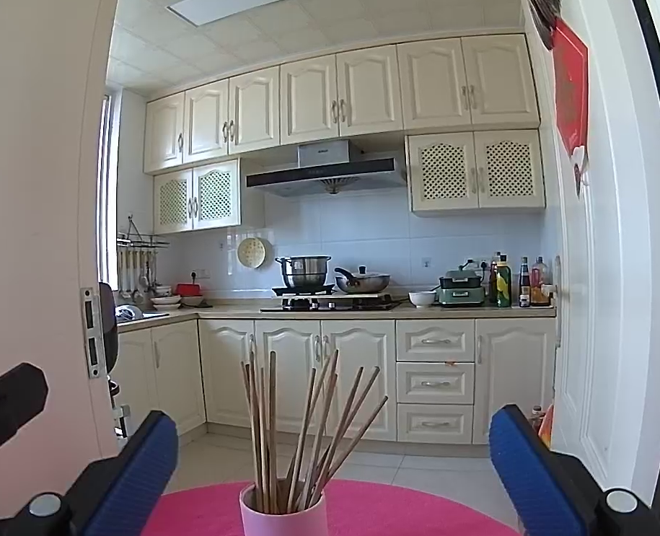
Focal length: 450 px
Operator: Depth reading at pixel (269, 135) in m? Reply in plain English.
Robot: The range from the camera to pixel (269, 135) is 2.45 m.
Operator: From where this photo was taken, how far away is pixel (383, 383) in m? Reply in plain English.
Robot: Seen from the camera, pixel (383, 383) lies at a depth of 2.12 m.
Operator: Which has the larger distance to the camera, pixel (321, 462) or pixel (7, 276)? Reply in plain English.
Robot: Of pixel (321, 462) and pixel (7, 276), the more distant from the viewpoint is pixel (7, 276).
